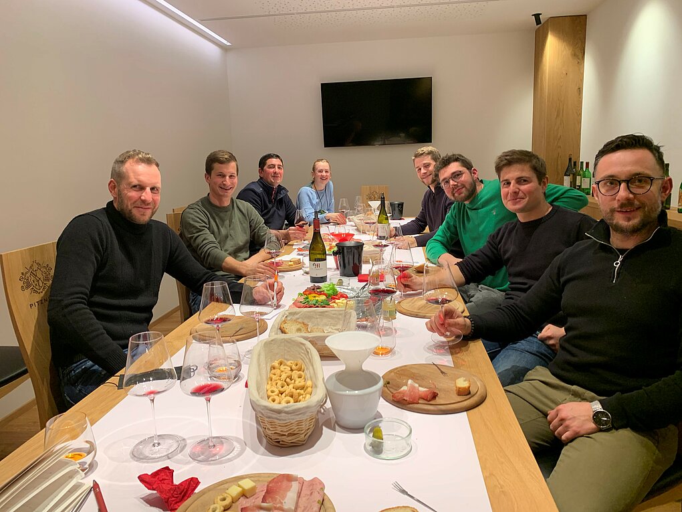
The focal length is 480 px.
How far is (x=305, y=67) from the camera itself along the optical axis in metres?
6.47

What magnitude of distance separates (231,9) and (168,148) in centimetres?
152

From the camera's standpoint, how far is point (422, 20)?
544cm

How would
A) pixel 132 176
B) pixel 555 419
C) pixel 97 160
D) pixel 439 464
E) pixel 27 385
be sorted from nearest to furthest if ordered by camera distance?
1. pixel 439 464
2. pixel 555 419
3. pixel 132 176
4. pixel 27 385
5. pixel 97 160

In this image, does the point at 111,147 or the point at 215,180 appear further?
the point at 111,147

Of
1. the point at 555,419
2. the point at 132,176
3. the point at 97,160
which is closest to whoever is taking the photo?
the point at 555,419

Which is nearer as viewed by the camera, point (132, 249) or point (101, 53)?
point (132, 249)

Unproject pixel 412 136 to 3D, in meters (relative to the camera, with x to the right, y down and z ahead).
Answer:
(0.98, -1.62, 6.46)

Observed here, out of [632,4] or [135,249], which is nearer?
[135,249]

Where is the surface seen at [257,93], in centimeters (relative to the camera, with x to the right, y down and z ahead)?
(-117, -226, 661)

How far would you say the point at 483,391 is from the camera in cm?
113

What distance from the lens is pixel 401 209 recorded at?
4820 millimetres

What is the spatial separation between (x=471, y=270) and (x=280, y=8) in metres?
3.69

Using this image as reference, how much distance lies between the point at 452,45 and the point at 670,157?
336cm

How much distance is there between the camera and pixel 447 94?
6367 mm

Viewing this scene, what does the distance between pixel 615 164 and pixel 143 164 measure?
1.78 meters

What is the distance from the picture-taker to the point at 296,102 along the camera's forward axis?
21.6ft

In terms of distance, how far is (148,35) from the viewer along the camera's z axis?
14.9 ft

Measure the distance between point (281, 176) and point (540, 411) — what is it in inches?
134

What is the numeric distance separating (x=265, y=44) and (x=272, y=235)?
4724 mm

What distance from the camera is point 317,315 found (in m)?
1.45

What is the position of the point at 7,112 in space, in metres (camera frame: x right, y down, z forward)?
(-1.99, -0.86, 2.84)

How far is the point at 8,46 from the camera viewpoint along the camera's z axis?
2.86 m
